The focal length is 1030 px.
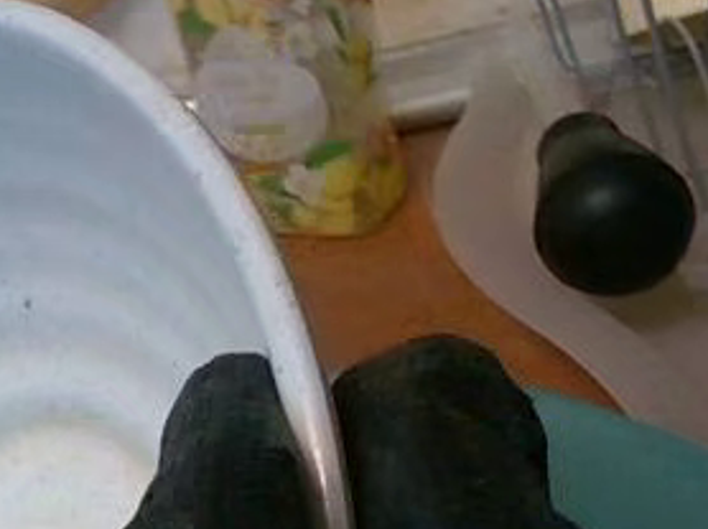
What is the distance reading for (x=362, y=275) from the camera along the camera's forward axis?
40.5cm

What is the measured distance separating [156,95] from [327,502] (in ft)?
0.14

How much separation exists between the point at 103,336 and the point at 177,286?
0.02 metres

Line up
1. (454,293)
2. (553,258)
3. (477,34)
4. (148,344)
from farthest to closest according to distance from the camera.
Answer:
(477,34), (454,293), (553,258), (148,344)

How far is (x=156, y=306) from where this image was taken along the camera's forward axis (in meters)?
0.14

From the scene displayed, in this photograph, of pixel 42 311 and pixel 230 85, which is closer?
pixel 42 311

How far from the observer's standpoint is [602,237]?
305 mm

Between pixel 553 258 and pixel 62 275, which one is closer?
pixel 62 275

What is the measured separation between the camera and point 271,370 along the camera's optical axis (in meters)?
0.08

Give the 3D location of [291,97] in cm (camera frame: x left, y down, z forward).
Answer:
(2.5, -6.5, 40.3)

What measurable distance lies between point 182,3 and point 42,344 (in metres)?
0.28

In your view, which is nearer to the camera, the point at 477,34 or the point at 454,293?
the point at 454,293

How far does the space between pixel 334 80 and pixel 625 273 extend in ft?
0.48

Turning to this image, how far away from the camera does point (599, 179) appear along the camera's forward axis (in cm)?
30.6

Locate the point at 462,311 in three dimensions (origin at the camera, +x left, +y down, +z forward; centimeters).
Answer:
(-3.7, 1.7, 36.7)

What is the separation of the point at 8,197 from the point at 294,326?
0.09 metres

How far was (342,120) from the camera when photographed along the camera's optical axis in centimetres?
40.9

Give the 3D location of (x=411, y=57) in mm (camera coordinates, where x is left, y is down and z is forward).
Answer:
(-27, -103, 516)

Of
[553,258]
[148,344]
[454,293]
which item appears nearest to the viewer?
[148,344]

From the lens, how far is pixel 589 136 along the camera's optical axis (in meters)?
0.33

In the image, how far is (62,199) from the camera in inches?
5.62

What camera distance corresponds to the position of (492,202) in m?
0.40
